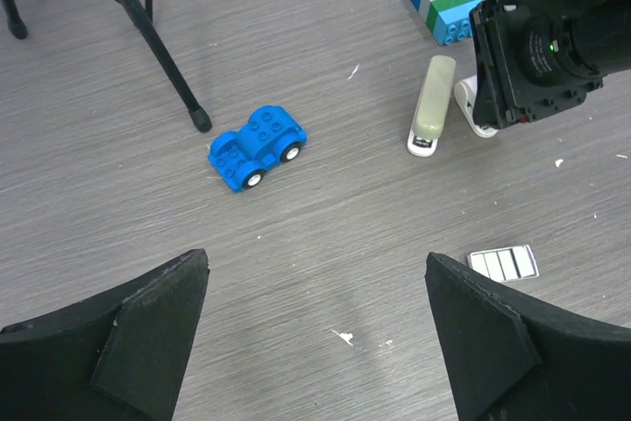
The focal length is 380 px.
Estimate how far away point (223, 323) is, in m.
0.351
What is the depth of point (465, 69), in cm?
42.5
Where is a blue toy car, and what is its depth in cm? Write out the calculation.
Location: (249, 151)
Opposite edges: (219, 173), (293, 120)
Size in pixels = √((293 − 219)² + (173 − 120)²) = 91 px
Real size ≈ 9.1 cm
Depth = focal length × real size ÷ size in pixels = 380 × 9.1 ÷ 91 = 38.0 cm
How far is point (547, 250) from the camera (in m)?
0.355
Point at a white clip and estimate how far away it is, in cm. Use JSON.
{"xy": [465, 88], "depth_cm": 39.2}
